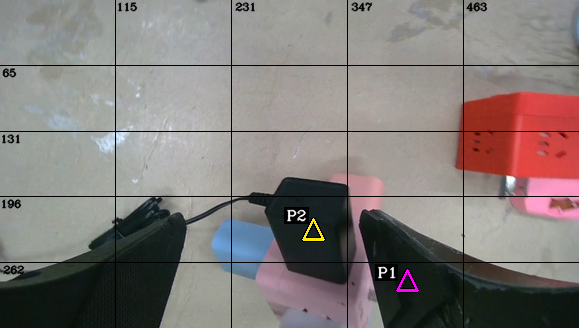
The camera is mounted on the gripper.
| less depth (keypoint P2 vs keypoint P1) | keypoint P1 |
